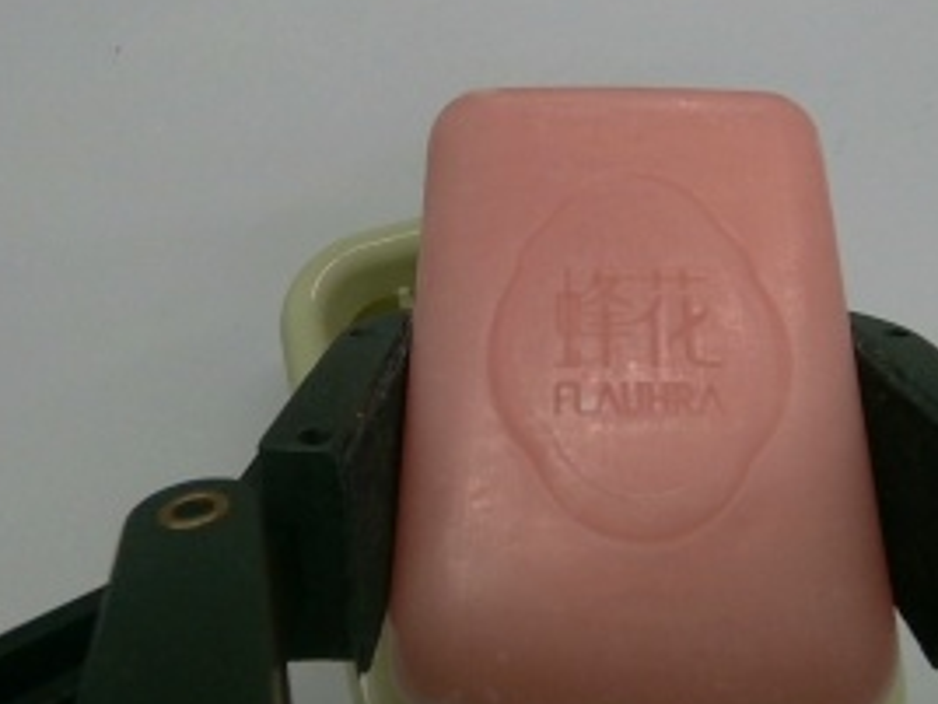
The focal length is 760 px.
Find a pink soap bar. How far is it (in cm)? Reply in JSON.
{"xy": [645, 586], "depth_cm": 6.7}
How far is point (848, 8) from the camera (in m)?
0.241
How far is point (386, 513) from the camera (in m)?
0.073
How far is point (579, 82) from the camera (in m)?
0.223
